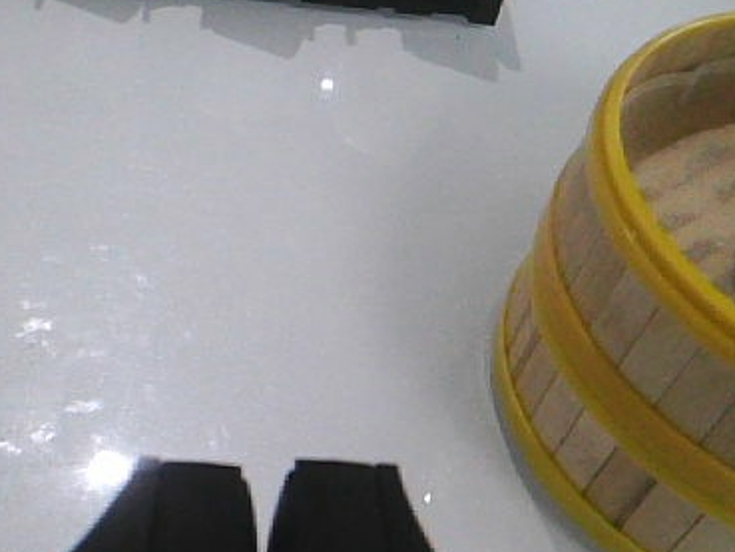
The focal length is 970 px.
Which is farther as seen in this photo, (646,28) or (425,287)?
(646,28)

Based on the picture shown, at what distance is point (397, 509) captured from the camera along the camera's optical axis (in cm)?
10.3

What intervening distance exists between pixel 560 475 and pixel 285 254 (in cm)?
16.3

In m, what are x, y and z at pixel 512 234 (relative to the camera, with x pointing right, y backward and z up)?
(0.073, -0.505, 0.021)

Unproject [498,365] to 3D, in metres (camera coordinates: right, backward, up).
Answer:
(0.057, -0.432, -0.039)

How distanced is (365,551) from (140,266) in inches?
14.38

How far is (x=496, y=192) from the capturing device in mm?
525

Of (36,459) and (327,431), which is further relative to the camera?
(327,431)

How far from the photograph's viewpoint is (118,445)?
37.9cm

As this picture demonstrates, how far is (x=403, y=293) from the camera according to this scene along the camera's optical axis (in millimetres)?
464

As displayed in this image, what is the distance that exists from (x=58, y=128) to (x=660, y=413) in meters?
0.32

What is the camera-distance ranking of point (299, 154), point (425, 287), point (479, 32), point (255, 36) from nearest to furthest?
point (425, 287)
point (299, 154)
point (255, 36)
point (479, 32)

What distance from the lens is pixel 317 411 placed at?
40.9 cm

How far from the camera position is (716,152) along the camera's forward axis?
0.42 meters

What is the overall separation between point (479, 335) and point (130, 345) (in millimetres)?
158

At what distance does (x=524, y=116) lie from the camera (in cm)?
57.3

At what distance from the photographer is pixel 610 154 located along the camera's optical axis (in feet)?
1.11

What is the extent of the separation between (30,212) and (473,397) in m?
0.22

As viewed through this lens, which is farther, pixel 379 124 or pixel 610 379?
pixel 379 124

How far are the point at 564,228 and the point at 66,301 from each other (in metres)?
0.21

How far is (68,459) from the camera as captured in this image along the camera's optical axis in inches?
14.58

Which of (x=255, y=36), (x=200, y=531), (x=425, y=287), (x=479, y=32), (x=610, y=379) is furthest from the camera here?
(x=479, y=32)

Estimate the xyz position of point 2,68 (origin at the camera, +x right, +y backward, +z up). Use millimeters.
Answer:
(-197, -517, 112)
